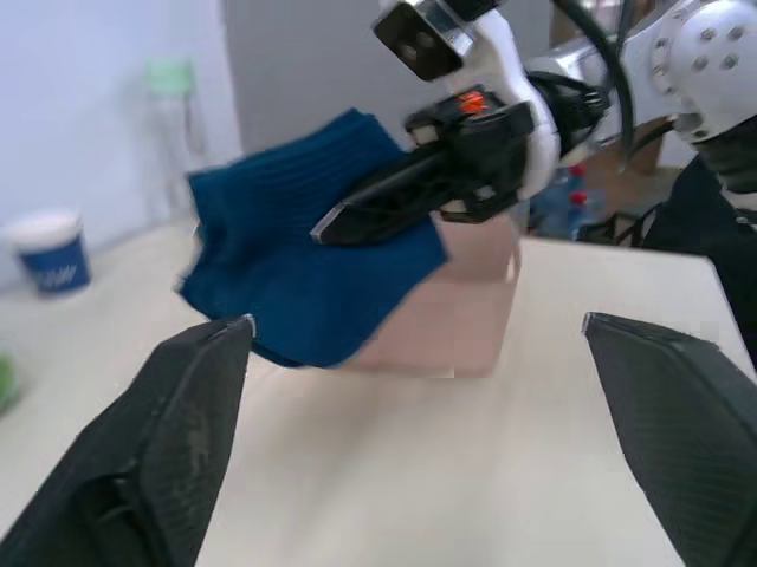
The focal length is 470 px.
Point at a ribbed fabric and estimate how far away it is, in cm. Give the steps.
Pixel: (316, 298)
Edges: (263, 153), (347, 357)
Size in pixels = √((347 − 263)² + (357 − 153)²) = 221 px
Real size ≈ 9.2 cm
Depth = focal length × real size ÷ size in pixels = 470 × 9.2 ÷ 221 = 19.6 cm
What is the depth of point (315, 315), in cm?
20.0
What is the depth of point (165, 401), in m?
0.063
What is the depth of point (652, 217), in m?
0.963
